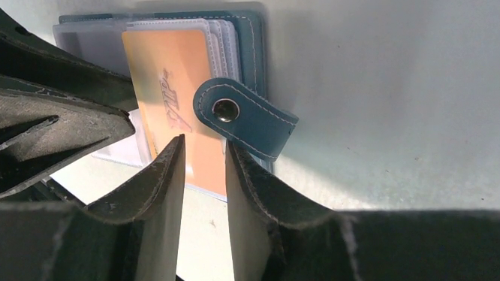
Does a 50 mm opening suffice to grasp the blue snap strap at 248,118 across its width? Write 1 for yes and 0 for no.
1
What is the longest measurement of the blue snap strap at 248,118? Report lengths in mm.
Roughly 42 mm.
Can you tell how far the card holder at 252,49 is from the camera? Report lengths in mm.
Roughly 128 mm.
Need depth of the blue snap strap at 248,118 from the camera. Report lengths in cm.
Roughly 13.2 cm.
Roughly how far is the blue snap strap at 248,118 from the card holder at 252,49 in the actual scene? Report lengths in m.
Roughly 0.027 m.
